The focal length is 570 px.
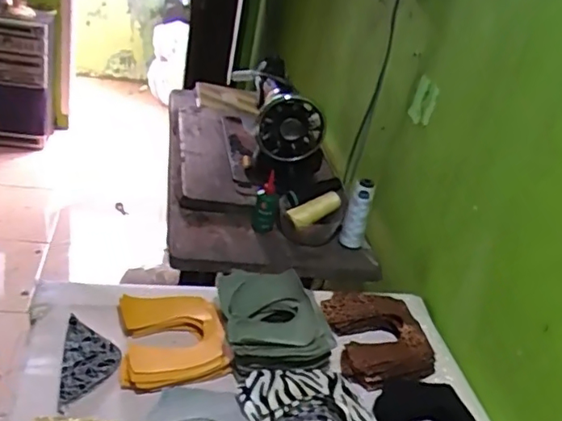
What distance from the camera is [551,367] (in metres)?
0.661

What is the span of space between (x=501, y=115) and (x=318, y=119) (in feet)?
1.271

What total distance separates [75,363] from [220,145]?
0.705 m

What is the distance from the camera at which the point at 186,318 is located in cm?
79.8

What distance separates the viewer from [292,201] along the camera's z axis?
1078 millimetres

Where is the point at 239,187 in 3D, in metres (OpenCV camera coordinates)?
(-0.083, -0.046, 1.147)

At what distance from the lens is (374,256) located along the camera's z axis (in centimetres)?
107.3

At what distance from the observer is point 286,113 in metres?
1.072

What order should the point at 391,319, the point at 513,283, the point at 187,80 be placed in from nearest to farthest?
the point at 513,283, the point at 391,319, the point at 187,80

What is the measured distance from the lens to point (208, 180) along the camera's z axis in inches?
45.10

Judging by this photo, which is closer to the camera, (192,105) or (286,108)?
(286,108)

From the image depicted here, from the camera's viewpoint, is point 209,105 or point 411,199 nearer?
point 411,199

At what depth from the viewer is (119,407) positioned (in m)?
0.671

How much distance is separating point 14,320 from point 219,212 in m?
0.954

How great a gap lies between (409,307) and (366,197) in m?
0.232

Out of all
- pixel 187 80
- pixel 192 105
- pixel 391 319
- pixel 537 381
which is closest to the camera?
pixel 537 381

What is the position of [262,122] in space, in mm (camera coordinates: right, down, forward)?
(-35, -166, 1073)

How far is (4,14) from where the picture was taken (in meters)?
2.375

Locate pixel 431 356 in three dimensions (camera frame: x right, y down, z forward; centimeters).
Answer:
(21.9, 21.2, 82.6)

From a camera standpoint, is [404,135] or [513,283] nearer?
[513,283]

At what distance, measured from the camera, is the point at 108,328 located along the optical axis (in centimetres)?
79.9

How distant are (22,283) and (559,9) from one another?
1.741 m

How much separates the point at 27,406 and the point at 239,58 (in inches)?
94.19
